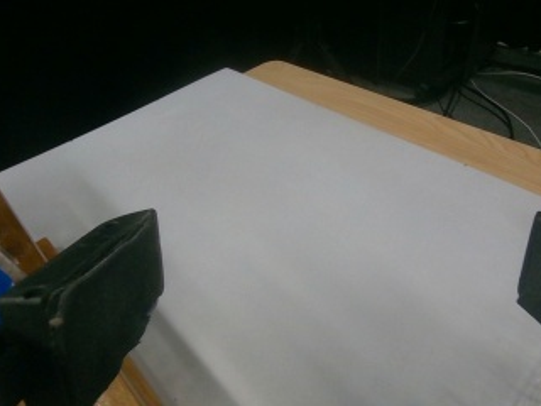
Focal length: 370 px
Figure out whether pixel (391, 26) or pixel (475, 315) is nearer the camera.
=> Pixel (475, 315)
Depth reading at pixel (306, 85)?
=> About 21.9 inches
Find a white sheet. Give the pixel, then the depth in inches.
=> (300, 229), 12.7 inches
